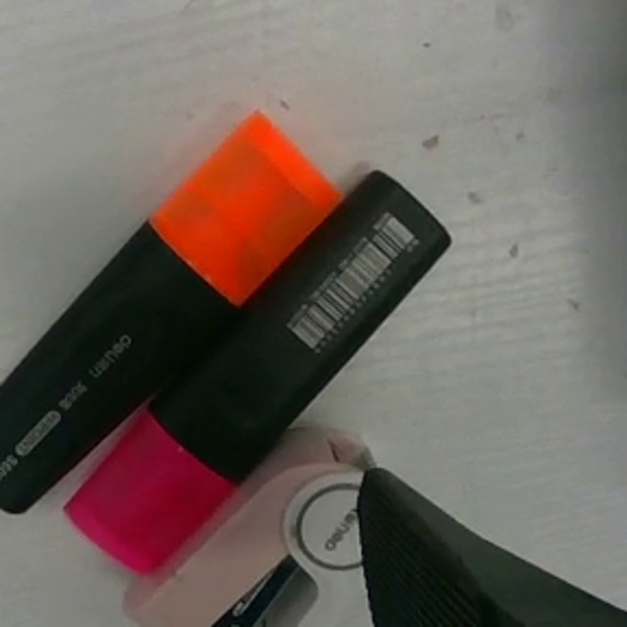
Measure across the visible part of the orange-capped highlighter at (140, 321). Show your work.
Actual span ≈ 2.8 cm
Edges: (95, 278), (188, 367)
Span in pixels = √((188 − 95)² + (367 − 278)²) = 129 px
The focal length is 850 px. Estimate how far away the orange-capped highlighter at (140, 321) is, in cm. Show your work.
Distance from the camera = focal length × actual span ÷ span in pixels = 850 × 2.8 ÷ 129 = 18.4 cm
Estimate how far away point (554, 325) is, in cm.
19.9
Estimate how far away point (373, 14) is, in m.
0.176
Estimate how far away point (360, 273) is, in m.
0.180
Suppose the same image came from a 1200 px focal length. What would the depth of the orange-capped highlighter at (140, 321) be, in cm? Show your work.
Distance from the camera = focal length × actual span ÷ span in pixels = 1200 × 2.8 ÷ 129 = 26.0 cm
